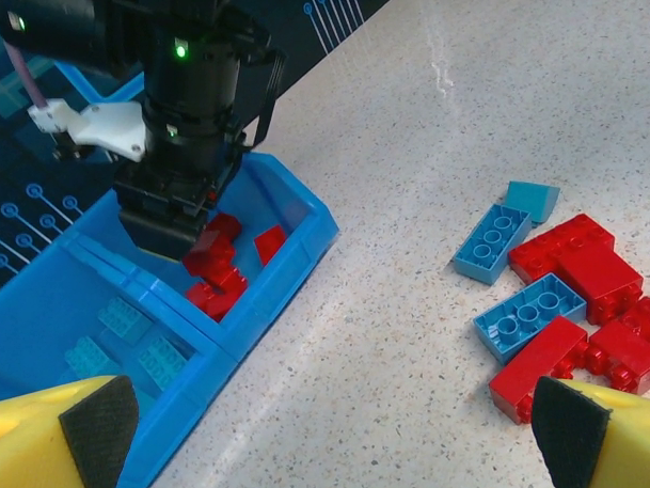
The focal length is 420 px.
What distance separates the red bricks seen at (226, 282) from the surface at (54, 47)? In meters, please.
0.227
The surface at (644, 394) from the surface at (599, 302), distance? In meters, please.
0.055
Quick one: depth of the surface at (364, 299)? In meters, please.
0.363
